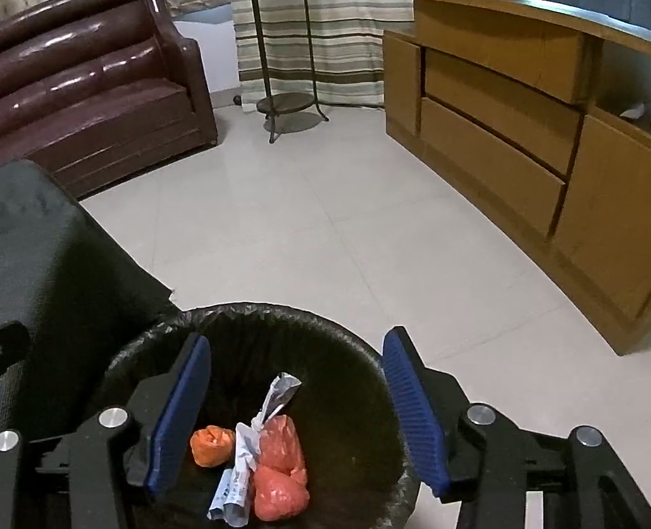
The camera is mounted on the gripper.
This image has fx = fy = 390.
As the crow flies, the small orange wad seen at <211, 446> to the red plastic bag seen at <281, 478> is 67 mm.
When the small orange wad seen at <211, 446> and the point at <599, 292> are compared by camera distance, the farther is the point at <599, 292>.
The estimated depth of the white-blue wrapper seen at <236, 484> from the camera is 266 mm.
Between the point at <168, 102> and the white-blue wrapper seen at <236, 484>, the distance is 1606 mm.
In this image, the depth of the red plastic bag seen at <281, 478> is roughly 278 mm.
